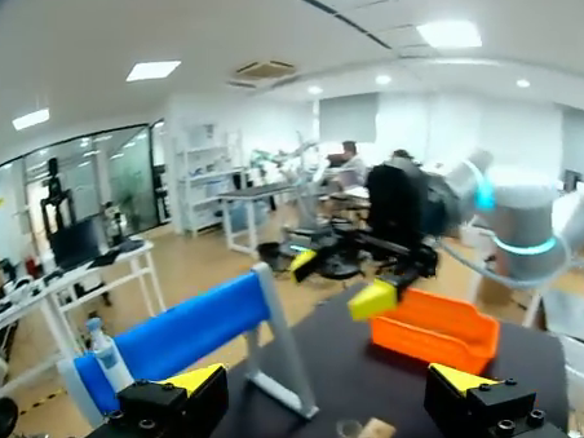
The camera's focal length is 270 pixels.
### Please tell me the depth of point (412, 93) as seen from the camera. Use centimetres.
About 472.1 cm

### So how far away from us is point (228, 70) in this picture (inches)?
About 144.9 in

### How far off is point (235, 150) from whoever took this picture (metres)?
About 5.211 m

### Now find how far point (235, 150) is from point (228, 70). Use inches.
About 70.7 in

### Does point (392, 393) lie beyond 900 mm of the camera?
No

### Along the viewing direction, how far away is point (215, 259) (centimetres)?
About 332.8 cm

